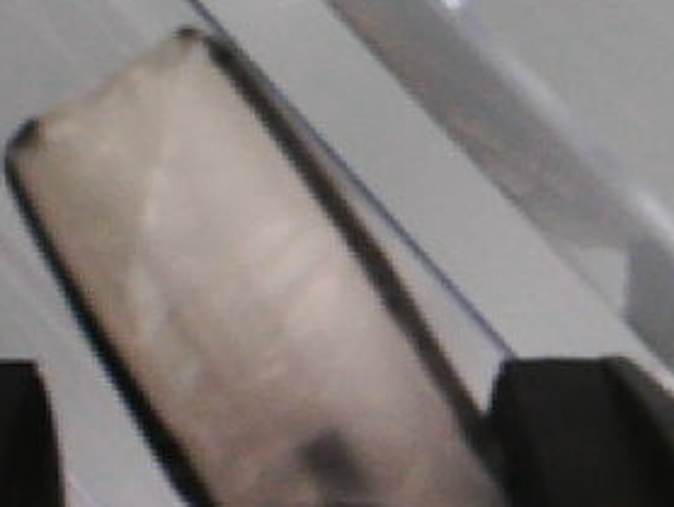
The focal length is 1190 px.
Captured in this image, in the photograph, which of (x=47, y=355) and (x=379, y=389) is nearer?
(x=379, y=389)

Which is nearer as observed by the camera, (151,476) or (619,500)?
(619,500)

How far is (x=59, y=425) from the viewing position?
0.249 metres

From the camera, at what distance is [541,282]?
0.868ft

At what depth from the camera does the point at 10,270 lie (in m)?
0.249

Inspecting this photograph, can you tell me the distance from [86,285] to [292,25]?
0.536 feet

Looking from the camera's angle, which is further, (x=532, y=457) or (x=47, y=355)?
(x=47, y=355)

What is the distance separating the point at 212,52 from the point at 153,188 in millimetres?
14

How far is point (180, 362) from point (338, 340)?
1.4cm

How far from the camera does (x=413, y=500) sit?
10.8cm

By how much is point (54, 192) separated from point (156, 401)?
0.067 ft

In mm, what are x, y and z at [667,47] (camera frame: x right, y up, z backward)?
(74, 46, -271)

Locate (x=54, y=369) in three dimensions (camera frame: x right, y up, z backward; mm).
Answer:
(-59, -24, -249)

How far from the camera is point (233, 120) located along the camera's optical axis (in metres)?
0.108

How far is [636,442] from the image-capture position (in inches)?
4.21

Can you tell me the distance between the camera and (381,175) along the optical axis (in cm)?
26.0

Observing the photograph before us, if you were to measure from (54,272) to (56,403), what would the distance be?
150 millimetres

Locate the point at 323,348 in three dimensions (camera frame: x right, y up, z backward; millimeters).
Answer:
(-1, -8, -108)

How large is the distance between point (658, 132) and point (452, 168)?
0.047 meters

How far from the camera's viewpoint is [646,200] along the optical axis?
0.878 ft

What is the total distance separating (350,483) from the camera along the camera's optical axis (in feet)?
0.352
